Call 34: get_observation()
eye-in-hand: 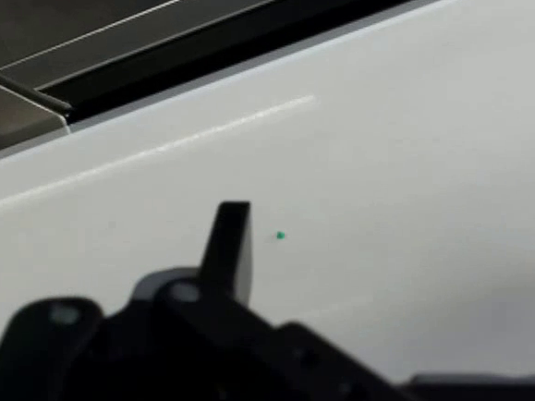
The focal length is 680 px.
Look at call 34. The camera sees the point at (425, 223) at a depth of 318 millimeters.
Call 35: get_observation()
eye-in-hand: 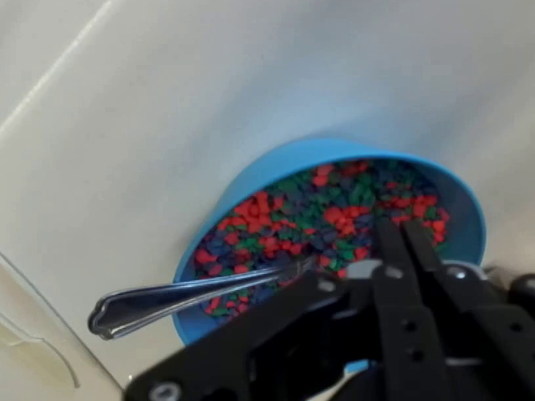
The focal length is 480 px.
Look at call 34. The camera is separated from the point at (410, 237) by 322 millimeters.
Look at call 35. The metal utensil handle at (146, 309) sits 223 millimeters from the camera.
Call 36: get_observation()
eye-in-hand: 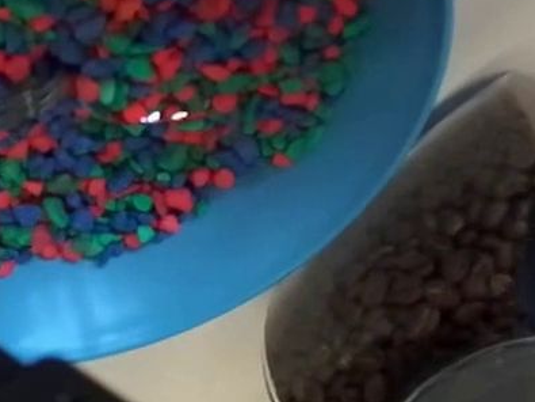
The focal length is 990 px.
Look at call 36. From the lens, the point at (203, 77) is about 268 millimeters away.
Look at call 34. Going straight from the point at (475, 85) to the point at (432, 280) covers 96 millimeters.
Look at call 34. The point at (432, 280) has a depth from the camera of 328 millimeters.
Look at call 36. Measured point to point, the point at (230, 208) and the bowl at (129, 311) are 44 millimeters apart.
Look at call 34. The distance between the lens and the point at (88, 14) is 1207 millimeters.
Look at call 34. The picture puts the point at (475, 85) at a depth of 295 millimeters.
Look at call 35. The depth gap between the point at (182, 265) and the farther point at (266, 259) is 50 millimeters.
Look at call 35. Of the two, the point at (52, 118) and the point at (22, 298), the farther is the point at (22, 298).
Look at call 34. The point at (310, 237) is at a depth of 328 millimeters.
